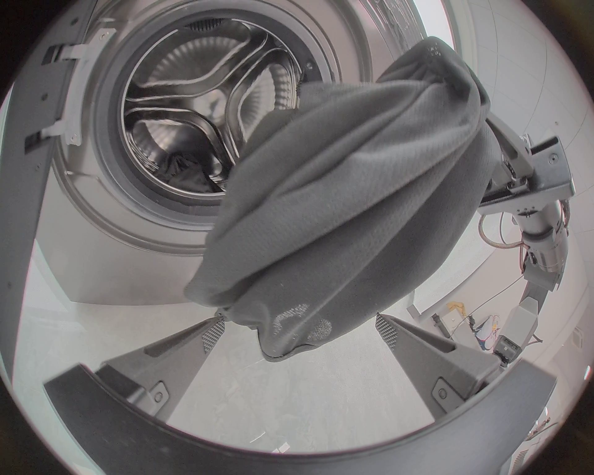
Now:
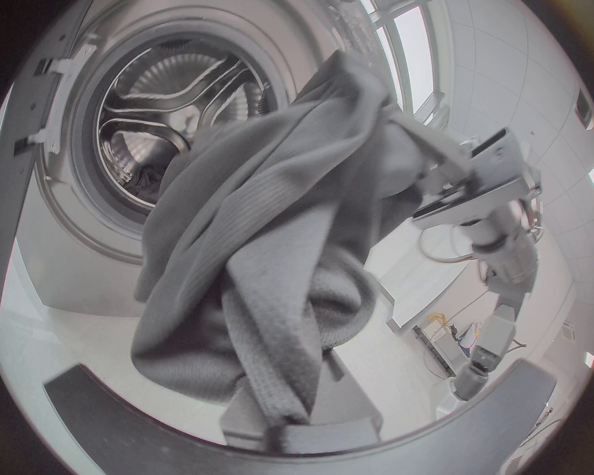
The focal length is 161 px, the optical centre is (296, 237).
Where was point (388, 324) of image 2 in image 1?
[408, 309]
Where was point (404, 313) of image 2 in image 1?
[424, 299]
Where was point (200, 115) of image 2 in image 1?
[226, 98]
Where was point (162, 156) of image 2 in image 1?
[188, 142]
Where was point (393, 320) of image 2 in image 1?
[413, 306]
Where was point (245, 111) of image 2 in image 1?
[270, 93]
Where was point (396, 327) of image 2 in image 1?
[416, 313]
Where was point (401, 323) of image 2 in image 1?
[421, 310]
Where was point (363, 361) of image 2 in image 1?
[384, 346]
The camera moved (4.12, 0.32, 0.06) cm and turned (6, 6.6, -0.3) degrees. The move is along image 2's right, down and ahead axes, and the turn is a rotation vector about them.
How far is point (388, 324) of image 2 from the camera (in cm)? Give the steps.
Same point in image 1: (408, 309)
Lens distortion: too large to triangulate
Depth by eye: about 142.3 cm
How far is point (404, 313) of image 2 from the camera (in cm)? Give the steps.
Same point in image 1: (424, 299)
Lens distortion: too large to triangulate
Depth by eye: about 137.4 cm
